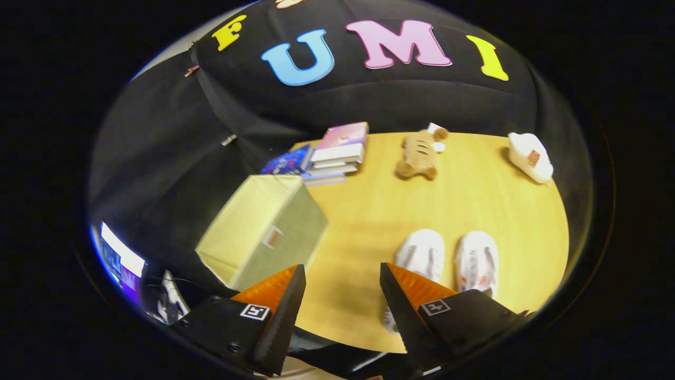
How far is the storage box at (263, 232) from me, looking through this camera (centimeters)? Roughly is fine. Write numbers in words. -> Twenty-six centimetres.
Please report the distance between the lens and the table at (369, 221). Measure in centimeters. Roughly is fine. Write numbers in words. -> Forty-two centimetres.
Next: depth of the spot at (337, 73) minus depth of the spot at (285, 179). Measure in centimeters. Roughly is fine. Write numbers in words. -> Sixteen centimetres.
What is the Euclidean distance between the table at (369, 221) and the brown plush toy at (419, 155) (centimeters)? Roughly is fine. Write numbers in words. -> Twenty-five centimetres.
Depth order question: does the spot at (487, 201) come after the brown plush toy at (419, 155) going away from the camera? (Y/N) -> N.
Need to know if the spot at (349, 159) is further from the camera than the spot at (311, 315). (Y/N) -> Y.
